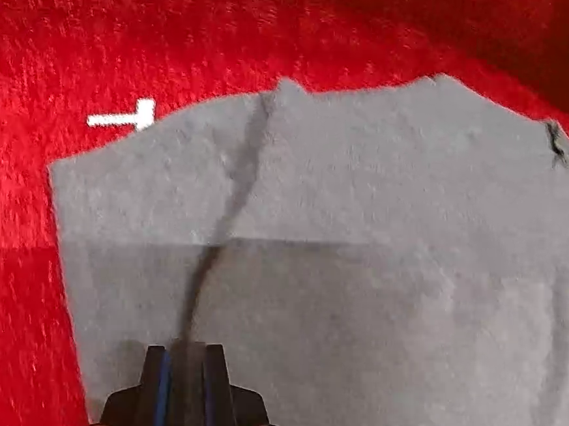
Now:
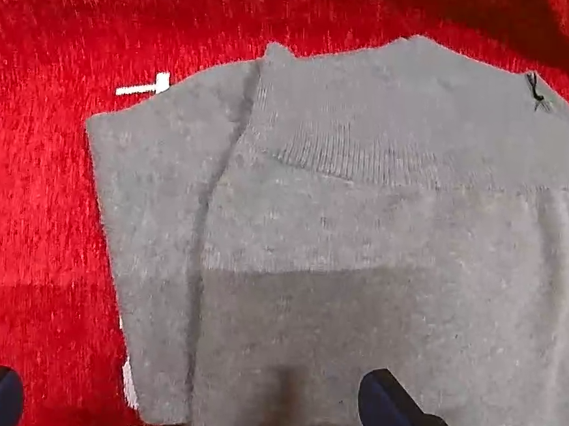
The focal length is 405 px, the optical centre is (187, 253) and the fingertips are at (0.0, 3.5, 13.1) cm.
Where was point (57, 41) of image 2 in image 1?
[21, 50]
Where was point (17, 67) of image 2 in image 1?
out of view
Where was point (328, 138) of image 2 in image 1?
[343, 203]
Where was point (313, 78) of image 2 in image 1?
[330, 125]
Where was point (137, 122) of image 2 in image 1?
[115, 168]
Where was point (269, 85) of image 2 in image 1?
[278, 129]
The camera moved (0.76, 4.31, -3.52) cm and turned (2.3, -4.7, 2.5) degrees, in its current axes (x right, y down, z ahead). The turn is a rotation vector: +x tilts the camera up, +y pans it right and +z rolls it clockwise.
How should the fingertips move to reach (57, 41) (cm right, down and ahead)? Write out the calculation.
Match in image 1: (21, 50)
Lens distortion: too large to triangulate
Depth ≈ 24.1 cm
Right of the camera ≈ -9.0 cm
Down from the camera ≈ -14.6 cm
Offset = (right, down, depth) - fingertips = (-9.0, -14.6, 24.1) - (0.0, 3.5, 13.1) = (-9.0, -18.1, 11.0) cm
Between the fingers? no
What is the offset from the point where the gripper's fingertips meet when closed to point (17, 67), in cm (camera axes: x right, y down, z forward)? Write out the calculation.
Match in image 1: out of view, so can't triangulate
Depth ≈ 25.1 cm
Right of the camera ≈ -12.3 cm
Down from the camera ≈ -13.4 cm
Offset = (right, down, depth) - fingertips = (-12.3, -13.4, 25.1) - (0.0, 3.5, 13.1) = (-12.3, -16.9, 12.0) cm
Between the fingers? no
